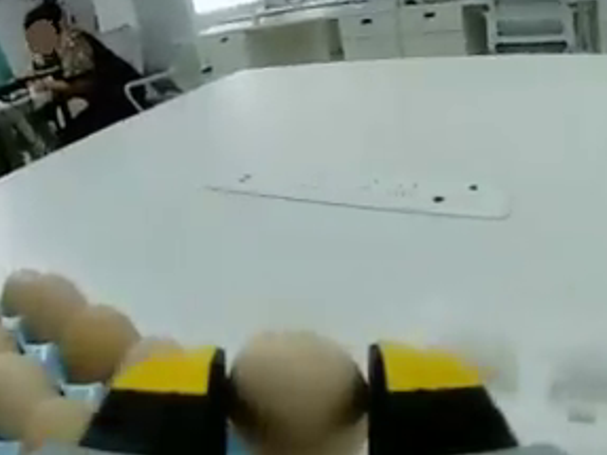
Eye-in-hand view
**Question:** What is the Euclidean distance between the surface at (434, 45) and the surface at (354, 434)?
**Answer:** 247.6 cm

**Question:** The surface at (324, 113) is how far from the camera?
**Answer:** 61.6 cm

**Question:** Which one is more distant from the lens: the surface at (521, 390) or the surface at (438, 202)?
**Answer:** The surface at (438, 202)

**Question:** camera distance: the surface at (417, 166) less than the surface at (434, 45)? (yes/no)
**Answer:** Yes

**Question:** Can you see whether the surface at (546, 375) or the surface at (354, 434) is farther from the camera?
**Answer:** The surface at (546, 375)

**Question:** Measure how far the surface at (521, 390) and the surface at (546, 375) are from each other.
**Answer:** 1.5 cm

